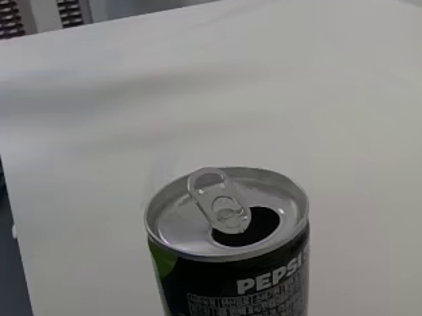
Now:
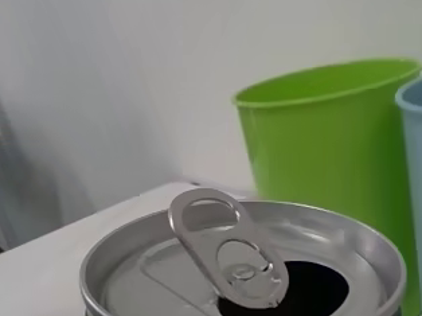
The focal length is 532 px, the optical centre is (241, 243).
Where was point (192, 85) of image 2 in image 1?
out of view
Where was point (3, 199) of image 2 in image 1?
[120, 2]
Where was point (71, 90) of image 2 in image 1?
out of view
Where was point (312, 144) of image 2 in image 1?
out of view
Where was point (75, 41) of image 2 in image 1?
out of view
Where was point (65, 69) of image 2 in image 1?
out of view
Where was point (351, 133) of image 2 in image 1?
out of view
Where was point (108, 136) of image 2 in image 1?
out of view
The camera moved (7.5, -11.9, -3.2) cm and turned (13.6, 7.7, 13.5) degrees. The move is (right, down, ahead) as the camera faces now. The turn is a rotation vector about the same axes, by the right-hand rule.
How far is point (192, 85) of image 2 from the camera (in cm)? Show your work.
Match in image 1: out of view, so can't triangulate
Depth by eye ~ 88.7 cm
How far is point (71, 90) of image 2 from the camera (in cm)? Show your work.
Match in image 1: out of view, so can't triangulate
Depth by eye ~ 129.1 cm
